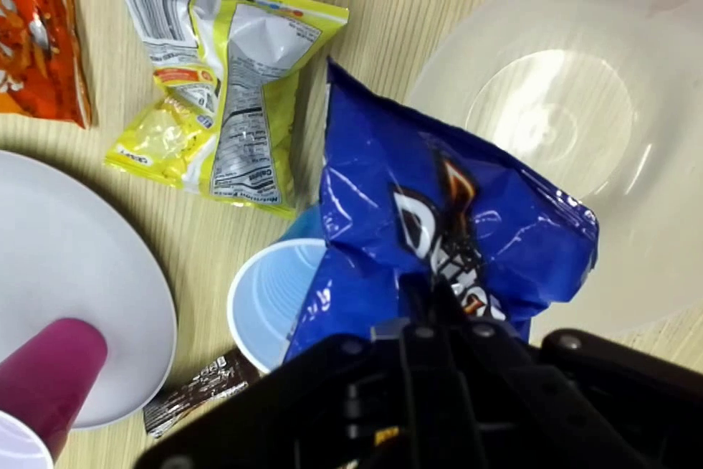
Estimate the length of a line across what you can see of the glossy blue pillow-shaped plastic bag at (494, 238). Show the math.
Physical size ≈ 8.4 cm
Opposite edges: (320, 213), (596, 254)
Apparent size = √((596 - 320)² + (254 - 213)²) = 279 px
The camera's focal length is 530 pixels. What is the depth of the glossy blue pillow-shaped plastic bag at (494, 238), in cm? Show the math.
Depth = focal length × physical size / apparent size = 530 × 8.4 / 279 = 16.0 cm
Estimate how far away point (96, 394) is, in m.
0.48
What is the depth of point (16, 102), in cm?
35.0
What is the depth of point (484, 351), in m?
0.12
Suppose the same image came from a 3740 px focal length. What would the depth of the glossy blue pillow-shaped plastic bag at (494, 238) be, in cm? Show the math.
Depth = focal length × physical size / apparent size = 3740 × 8.4 / 279 = 112.6 cm
